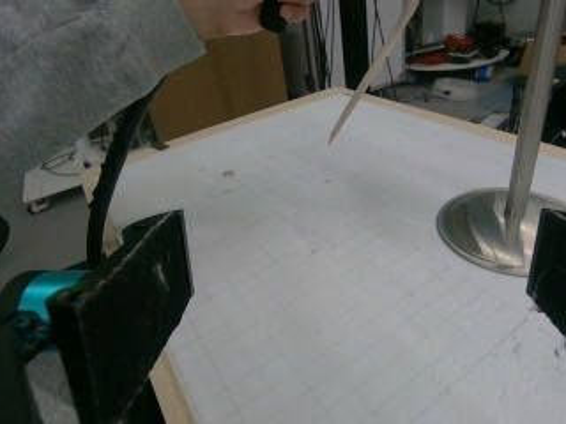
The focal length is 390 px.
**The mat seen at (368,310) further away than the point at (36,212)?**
no

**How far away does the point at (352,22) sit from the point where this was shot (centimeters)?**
Roughly 143 cm.

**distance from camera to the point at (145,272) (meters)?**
Estimated at 0.07 m.

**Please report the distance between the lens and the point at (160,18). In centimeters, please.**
The camera is 31 cm from the point at (160,18).

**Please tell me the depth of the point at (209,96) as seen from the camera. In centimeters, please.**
About 208 cm.

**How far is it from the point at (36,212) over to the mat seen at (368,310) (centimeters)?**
approx 224 cm

